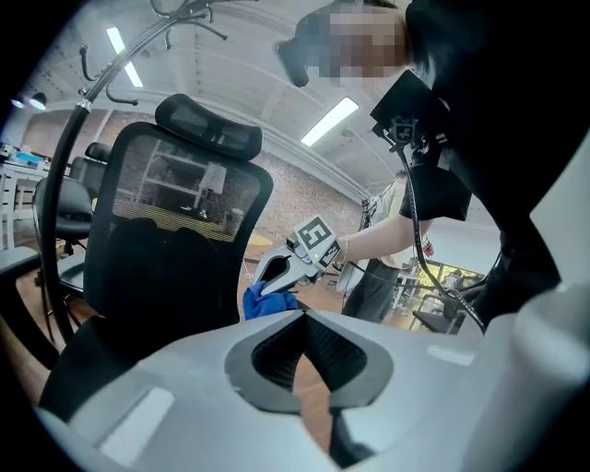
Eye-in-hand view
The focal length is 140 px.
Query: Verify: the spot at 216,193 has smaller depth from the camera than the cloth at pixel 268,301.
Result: no
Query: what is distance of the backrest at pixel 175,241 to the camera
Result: about 284 mm
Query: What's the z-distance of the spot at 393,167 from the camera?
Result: about 2452 mm
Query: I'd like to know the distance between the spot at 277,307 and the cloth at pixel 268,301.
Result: about 18 mm
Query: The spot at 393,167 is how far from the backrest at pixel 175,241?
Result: about 3562 mm
